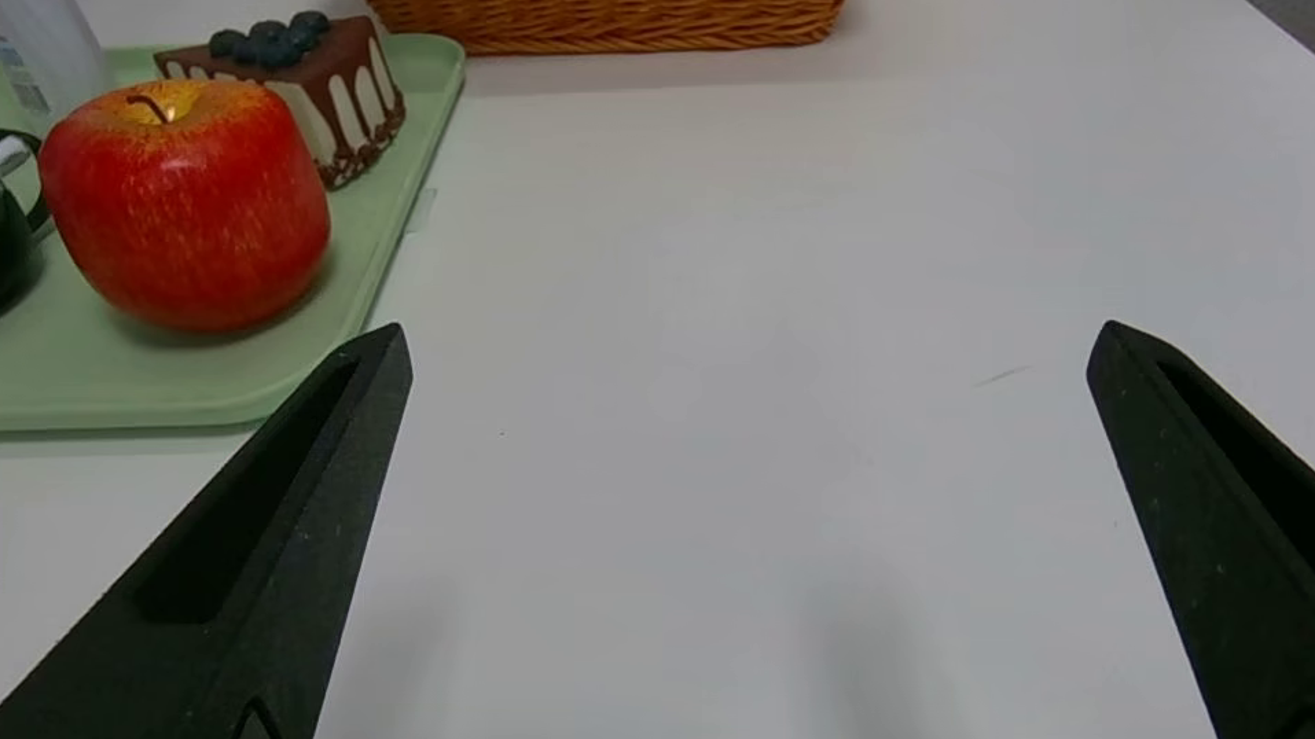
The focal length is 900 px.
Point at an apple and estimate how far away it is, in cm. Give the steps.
Position in the image: (176, 166)
Edges: (142, 84), (236, 329)
Size in the image = √((236 - 142)² + (329 - 84)²) = 262 px
Real size ≈ 7.8 cm
Depth = focal length × real size / size in the image = 900 × 7.8 / 262 = 26.8 cm
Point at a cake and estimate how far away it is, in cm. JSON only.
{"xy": [316, 59], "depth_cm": 33.9}
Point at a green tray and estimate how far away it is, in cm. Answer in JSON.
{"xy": [61, 366], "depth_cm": 28.2}
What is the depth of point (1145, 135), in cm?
37.0
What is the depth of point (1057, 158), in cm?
35.9
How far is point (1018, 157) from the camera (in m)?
0.36
